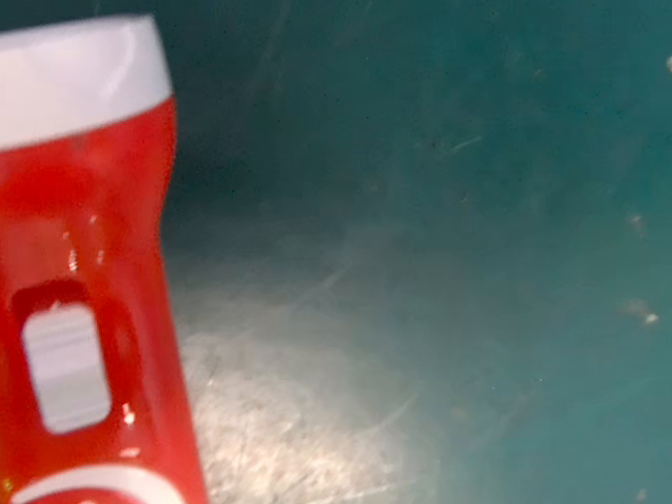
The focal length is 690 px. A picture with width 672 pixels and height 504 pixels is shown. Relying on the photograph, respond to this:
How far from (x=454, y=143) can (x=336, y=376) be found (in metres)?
0.057

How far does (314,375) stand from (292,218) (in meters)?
0.035

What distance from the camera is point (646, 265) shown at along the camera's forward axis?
191 millimetres

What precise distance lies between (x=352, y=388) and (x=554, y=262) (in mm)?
59

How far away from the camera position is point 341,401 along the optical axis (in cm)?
16.5

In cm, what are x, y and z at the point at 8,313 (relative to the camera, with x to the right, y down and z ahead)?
(-4.5, 0.8, 9.1)

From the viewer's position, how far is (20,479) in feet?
0.330

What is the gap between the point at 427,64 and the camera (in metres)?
0.152

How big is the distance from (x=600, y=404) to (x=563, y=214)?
5.2 centimetres

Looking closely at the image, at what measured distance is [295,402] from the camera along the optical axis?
0.526 ft

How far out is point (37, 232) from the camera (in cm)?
8.9

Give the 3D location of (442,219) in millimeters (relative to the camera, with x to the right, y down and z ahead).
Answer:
(24, -8, 163)

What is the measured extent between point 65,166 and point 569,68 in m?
0.124

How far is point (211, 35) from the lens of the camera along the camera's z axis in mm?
132

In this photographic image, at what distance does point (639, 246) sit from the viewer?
0.618 ft

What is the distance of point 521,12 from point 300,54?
0.177 feet

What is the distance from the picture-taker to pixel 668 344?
20.1cm

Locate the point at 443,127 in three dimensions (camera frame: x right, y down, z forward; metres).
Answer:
(0.023, -0.027, 0.157)
